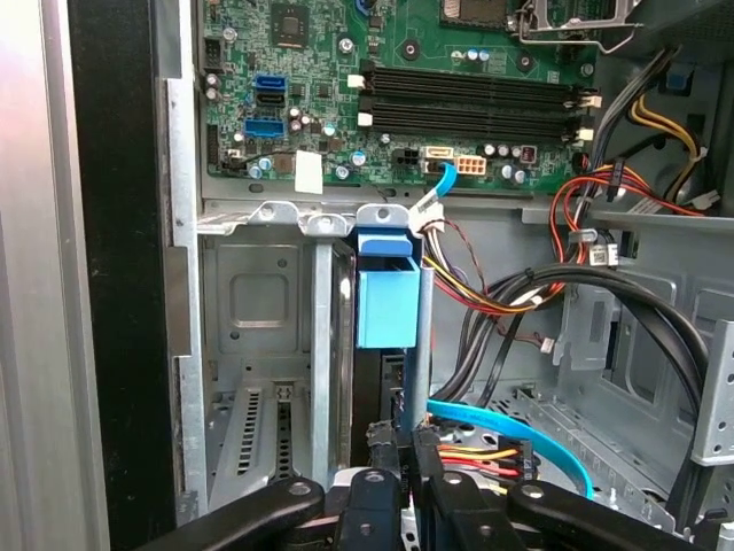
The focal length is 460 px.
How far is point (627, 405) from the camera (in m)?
0.275
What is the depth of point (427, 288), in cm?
16.6
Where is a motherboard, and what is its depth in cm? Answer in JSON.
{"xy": [393, 88], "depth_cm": 27.6}
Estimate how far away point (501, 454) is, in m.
0.185
